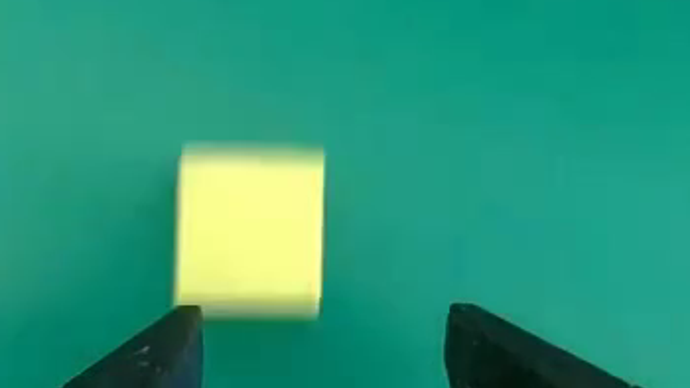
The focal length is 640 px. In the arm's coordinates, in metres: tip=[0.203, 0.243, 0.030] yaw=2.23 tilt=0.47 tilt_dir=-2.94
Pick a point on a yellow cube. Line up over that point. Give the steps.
Yellow cube: at (251, 231)
Going straight down, the gripper lands at: (279, 330)
Error right in the picture ≈ -0.009 m
Error up in the picture ≈ 0.021 m
Picture right, in the arm's axes = (cos(yaw), sin(yaw)) = (cos(2.23), sin(2.23)) = (-0.612, 0.790)
Picture up, in the arm's axes = (-sin(yaw), cos(yaw)) = (-0.790, -0.612)
Move = error right × picture right + error up × picture up = -0.009 × (-0.612, 0.790) + 0.021 × (-0.790, -0.612) = (-0.011, -0.020) m
New position = tip + move = (0.203, 0.243) + (-0.011, -0.020) = (0.192, 0.223) m
Length of the move = √((-0.011)² + (-0.020)²) = 0.023 m
Lined up already (within 0.02 m)? 0.023 ≥ 0.02, so no
